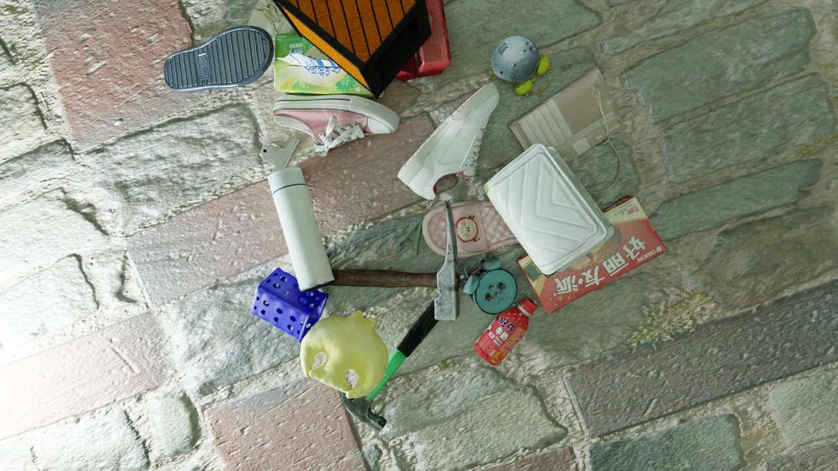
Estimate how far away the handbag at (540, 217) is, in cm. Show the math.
Edges: (512, 160), (582, 257)
Real span: about 20.4 cm
Apparent span = sqrt((582 - 512)^2 + (257 - 160)^2) = 120 px
Focal length: about 600 px
Depth = focal length * real span / apparent span = 600 * 20.4 / 120 = 102.0 cm
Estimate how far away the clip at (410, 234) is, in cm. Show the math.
Edges: (421, 217), (414, 256)
Real span: about 7.5 cm
Apparent span = sqrt((421 - 414)^2 + (256 - 217)^2) = 40 px
Depth = focal length * real span / apparent span = 600 * 7.5 / 40 = 112.5 cm
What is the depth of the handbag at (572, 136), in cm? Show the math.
Edges: (552, 96), (612, 187)
Real span: about 19.5 cm
Apparent span = sqrt((612 - 552)^2 + (187 - 96)^2) = 109 px
Depth = focal length * real span / apparent span = 600 * 19.5 / 109 = 107.3 cm
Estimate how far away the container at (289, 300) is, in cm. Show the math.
Edges: (258, 284), (318, 320)
Real span: about 13.3 cm
Apparent span = sqrt((318 - 258)^2 + (320 - 284)^2) = 70 px
Depth = focal length * real span / apparent span = 600 * 13.3 / 70 = 114.0 cm
